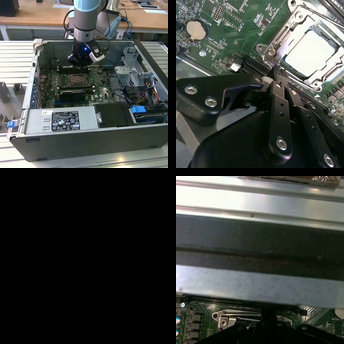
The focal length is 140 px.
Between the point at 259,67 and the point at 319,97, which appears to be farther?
the point at 319,97

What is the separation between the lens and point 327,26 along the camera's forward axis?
135 mm

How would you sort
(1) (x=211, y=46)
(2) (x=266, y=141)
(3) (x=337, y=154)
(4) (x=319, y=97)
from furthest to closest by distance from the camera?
(4) (x=319, y=97) > (1) (x=211, y=46) > (3) (x=337, y=154) > (2) (x=266, y=141)

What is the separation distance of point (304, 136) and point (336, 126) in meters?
0.04

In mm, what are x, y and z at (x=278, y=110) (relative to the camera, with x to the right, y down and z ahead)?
(11, 16, 84)

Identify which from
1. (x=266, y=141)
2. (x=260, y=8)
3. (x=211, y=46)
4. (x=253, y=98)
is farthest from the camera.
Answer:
(x=211, y=46)

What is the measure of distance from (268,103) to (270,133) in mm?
32

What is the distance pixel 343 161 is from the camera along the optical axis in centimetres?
7.7

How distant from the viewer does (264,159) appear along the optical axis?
0.195ft

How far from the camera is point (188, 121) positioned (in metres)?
0.07

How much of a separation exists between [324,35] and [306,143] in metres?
0.11

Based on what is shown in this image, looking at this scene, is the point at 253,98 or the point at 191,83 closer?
the point at 191,83

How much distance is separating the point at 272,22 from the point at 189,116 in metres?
0.12

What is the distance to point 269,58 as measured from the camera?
0.521 ft

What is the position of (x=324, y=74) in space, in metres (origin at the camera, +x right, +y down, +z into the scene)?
(0.078, -0.012, 0.163)

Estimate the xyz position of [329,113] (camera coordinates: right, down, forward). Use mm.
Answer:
(99, 43, 192)

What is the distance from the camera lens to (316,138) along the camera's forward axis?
73mm

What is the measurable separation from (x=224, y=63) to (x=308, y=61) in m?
0.10

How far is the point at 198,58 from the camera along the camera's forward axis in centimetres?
17.4

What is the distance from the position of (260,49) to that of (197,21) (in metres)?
0.07

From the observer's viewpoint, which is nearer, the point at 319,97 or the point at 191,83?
the point at 191,83

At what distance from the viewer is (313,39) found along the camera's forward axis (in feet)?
0.46

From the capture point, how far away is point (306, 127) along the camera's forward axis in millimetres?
81
